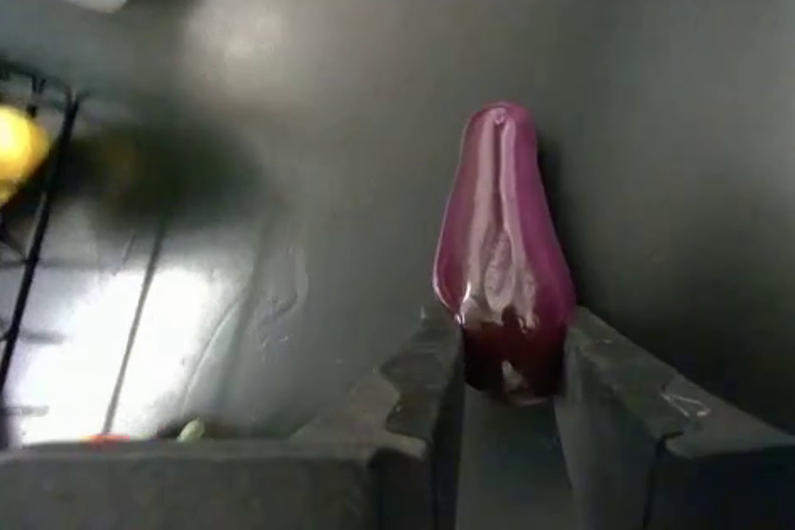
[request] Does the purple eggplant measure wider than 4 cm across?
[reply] No
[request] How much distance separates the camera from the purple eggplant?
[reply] 9.6 cm
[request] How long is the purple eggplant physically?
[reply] 5.5 cm
